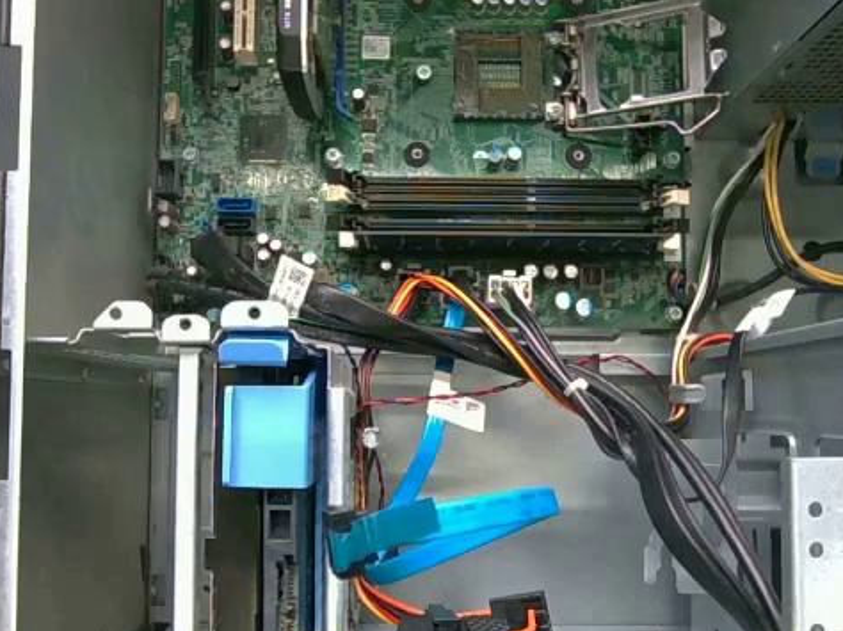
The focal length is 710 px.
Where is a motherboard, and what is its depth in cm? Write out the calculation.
Location: (374, 123)
Edges: (163, 120), (684, 141)
Apparent size = √((684 − 163)² + (141 − 120)²) = 521 px
Physical size ≈ 24.1 cm
Depth = focal length × physical size / apparent size = 710 × 24.1 / 521 = 32.8 cm
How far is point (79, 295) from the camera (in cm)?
23.1
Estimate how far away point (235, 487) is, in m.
0.185
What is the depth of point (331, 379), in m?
0.197
